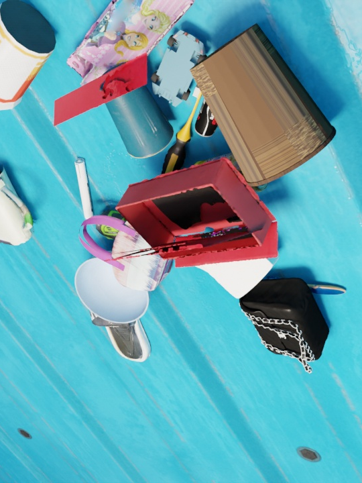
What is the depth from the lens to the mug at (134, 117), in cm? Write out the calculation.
Edge pixels: (127, 93), (156, 154)
True size across the view: about 9.8 cm
Size in the image = sqrt((156 - 127)^2 + (154 - 93)^2) = 68 px
Focal length: about 620 px
Depth = focal length * true size / size in the image = 620 * 9.8 / 68 = 89.4 cm
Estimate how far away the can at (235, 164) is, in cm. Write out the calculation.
Edge pixels: (197, 161), (265, 189)
True size across the view: about 10.9 cm
Size in the image = sqrt((265 - 197)^2 + (189 - 161)^2) = 74 px
Depth = focal length * true size / size in the image = 620 * 10.9 / 74 = 91.3 cm
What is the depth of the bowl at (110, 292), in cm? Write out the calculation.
Edge pixels: (76, 271), (141, 317)
True size across the view: about 15.3 cm
Size in the image = sqrt((141 - 76)^2 + (317 - 271)^2) = 80 px
Depth = focal length * true size / size in the image = 620 * 15.3 / 80 = 118.6 cm
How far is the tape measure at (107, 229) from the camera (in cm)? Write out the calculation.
Edge pixels: (117, 211), (103, 236)
True size across the view: about 5.3 cm
Size in the image = sqrt((117 - 103)^2 + (236 - 211)^2) = 29 px
Depth = focal length * true size / size in the image = 620 * 5.3 / 29 = 113.3 cm
